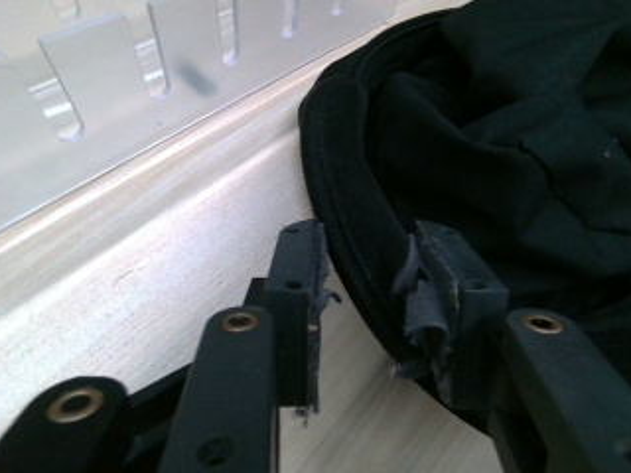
Question: Calculate the distance from point column 271, row 71 to point column 253, row 337. Answer in centimetres.
Answer: 19.0

Question: Given 37cm, is point column 79, row 359 nearer the camera than that? True or false?
Answer: True.

Question: I need to know: is point column 184, row 215 over 9cm from the camera? True or false?
Answer: True.

Question: What is the depth value of point column 294, row 235 (centimetres)?
Answer: 10.9

Question: Camera distance of point column 186, row 361 (centimetres)?
Answer: 15.4

Question: Looking from the camera, how much further away is point column 271, row 71 than point column 40, row 129 (centimetres)?
Answer: 7.5

Question: Tell me how far into the scene point column 253, row 337 sits, measured from the camera. Answer in centimetres.
Answer: 6.9

